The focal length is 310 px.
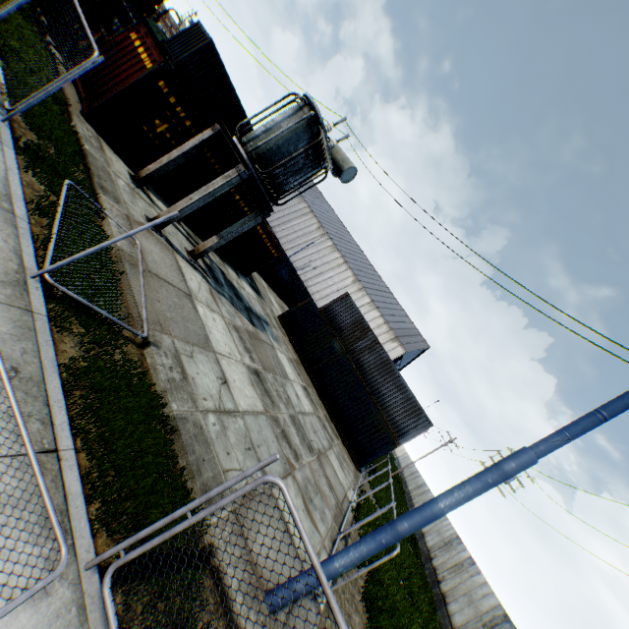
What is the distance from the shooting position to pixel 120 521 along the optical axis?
3.87m

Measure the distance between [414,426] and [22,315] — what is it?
23066 millimetres

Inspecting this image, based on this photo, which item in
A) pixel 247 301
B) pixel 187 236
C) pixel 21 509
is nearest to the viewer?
pixel 21 509

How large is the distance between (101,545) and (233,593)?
2303 mm

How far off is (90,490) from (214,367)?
192 inches

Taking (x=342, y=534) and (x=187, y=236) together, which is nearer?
(x=342, y=534)

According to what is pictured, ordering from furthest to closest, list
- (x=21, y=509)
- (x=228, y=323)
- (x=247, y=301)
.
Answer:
(x=247, y=301) > (x=228, y=323) > (x=21, y=509)

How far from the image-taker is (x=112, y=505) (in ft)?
12.9

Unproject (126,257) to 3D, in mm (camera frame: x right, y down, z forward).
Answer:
(-4402, -1322, 7355)

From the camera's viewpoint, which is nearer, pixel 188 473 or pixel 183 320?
pixel 188 473

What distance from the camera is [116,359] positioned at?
5348 millimetres

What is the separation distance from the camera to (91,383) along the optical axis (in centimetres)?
457

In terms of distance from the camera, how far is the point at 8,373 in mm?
3412

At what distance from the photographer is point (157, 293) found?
25.8 feet

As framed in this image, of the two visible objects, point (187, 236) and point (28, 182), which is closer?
point (28, 182)

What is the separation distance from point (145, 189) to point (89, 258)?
22.6ft

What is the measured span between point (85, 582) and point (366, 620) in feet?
31.4

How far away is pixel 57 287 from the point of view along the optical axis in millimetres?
4820

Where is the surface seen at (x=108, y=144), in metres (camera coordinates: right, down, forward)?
(-6.85, -5.64, 10.46)

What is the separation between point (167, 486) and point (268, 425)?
5337 millimetres

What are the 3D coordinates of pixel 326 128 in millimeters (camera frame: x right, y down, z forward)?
(435, -6588, 11125)

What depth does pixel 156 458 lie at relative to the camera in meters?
4.85

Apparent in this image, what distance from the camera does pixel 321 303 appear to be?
2061 inches
